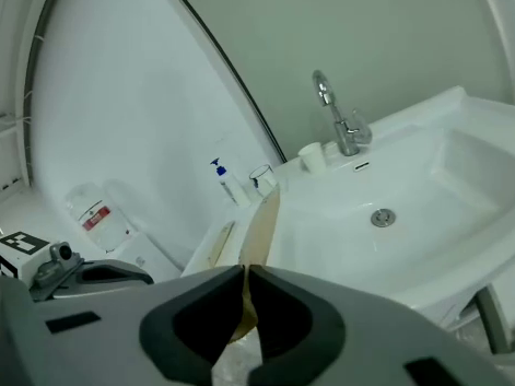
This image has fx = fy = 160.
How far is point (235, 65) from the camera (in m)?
0.59
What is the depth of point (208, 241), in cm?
49.2
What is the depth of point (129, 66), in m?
0.53
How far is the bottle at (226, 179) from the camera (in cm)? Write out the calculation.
True span ~ 19.4 cm
Edge pixels: (212, 161), (247, 205)
Apparent span = sqrt((247 - 212)**2 + (205 - 161)**2) = 56 px
Distance = focal length * true span / apparent span = 160 * 19.4 / 56 = 55.4 cm
